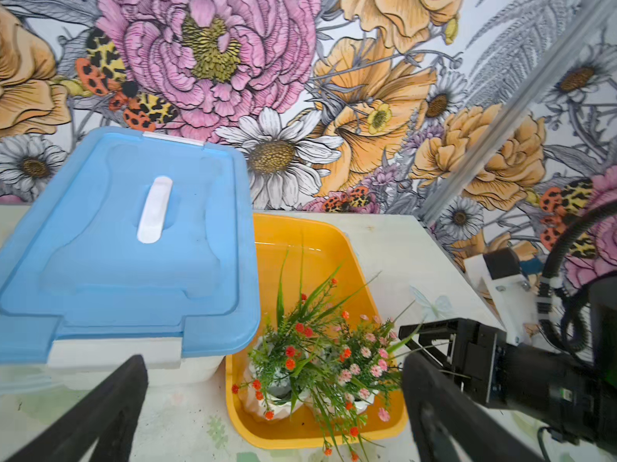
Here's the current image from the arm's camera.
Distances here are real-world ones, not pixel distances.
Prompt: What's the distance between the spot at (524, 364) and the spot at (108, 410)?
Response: ~31.1 cm

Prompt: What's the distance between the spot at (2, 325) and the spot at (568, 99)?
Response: ~97.3 cm

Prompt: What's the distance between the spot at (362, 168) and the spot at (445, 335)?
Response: ~46.5 cm

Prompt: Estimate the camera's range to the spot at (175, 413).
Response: ~31.8 cm

